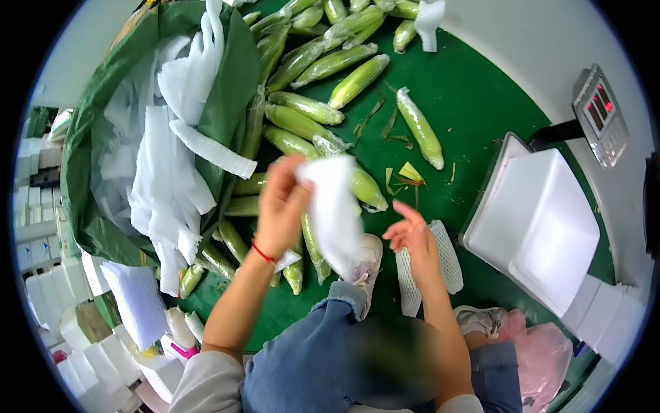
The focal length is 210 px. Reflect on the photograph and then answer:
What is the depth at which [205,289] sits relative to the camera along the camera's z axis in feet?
2.089

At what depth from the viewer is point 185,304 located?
655 millimetres

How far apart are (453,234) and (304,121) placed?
499mm

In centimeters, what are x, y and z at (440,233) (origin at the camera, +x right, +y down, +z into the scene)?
(25.9, 6.7, 48.4)

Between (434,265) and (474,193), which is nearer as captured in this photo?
(434,265)

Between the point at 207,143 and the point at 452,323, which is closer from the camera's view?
the point at 452,323

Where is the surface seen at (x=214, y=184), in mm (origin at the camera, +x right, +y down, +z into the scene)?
(-269, -47, 408)

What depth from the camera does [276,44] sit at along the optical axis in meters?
0.424

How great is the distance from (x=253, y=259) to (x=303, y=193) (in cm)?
11.2

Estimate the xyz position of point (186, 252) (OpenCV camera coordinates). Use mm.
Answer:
(-292, 90, 328)

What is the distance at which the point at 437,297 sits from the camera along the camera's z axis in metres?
0.271

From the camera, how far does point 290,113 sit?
18.86 inches

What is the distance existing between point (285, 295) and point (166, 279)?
36.6cm

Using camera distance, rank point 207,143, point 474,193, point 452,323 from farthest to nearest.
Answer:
point 474,193 > point 207,143 > point 452,323

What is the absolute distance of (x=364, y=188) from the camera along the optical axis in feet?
1.596

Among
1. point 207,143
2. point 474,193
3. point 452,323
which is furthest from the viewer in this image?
point 474,193

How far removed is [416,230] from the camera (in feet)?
0.866

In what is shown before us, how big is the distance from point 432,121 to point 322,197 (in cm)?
43.0

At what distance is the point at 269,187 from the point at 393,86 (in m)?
0.469

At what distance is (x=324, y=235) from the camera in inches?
11.80

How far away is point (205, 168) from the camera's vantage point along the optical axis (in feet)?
1.293

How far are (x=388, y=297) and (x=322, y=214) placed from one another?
1.300ft
